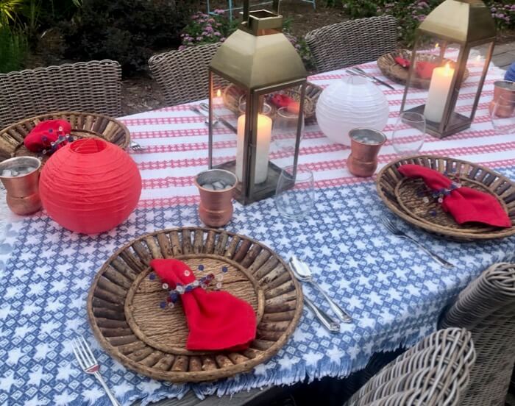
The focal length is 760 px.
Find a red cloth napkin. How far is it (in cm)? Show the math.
Pixel: (460, 198)
Opposite edges: (402, 165), (510, 226)
Apparent size = √((510 − 402)² + (226 − 165)²) = 124 px
Real size ≈ 26.9 cm
Distance = focal length × real size / apparent size = 760 × 26.9 / 124 = 164.9 cm
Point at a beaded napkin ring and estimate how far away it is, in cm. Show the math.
Pixel: (189, 286)
Opposite edges: (160, 303), (226, 271)
Apparent size = √((226 − 160)² + (303 − 271)²) = 73 px
Real size ≈ 13.5 cm
Distance = focal length × real size / apparent size = 760 × 13.5 / 73 = 140.5 cm
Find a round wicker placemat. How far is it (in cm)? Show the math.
Pixel: (167, 327)
Opposite edges: (89, 314), (301, 292)
Apparent size = √((301 − 89)² + (314 − 292)²) = 213 px
Real size ≈ 39.1 cm
Distance = focal length × real size / apparent size = 760 × 39.1 / 213 = 139.5 cm
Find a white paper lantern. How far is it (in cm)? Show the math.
Pixel: (351, 108)
Opposite edges: (317, 120), (385, 96)
Apparent size = √((385 − 317)² + (120 − 96)²) = 72 px
Real size ≈ 17.6 cm
Distance = focal length × real size / apparent size = 760 × 17.6 / 72 = 185.8 cm
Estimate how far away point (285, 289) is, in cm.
142.9
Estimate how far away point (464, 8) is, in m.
1.870
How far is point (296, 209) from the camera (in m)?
1.671
